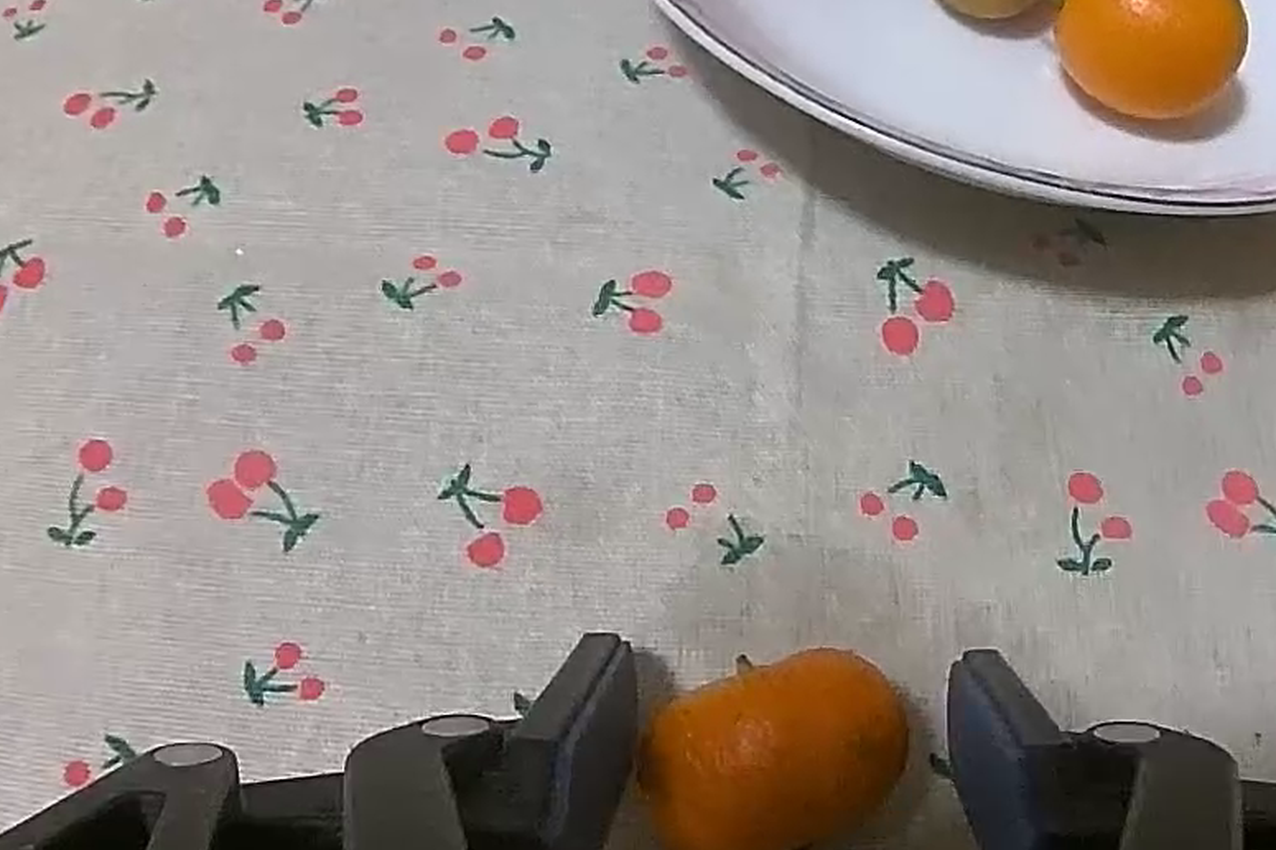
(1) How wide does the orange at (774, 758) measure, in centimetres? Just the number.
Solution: 2
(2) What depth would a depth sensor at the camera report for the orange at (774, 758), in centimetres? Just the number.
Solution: 14
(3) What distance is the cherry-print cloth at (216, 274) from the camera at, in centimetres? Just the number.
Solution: 20
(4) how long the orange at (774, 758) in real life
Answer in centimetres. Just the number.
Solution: 3
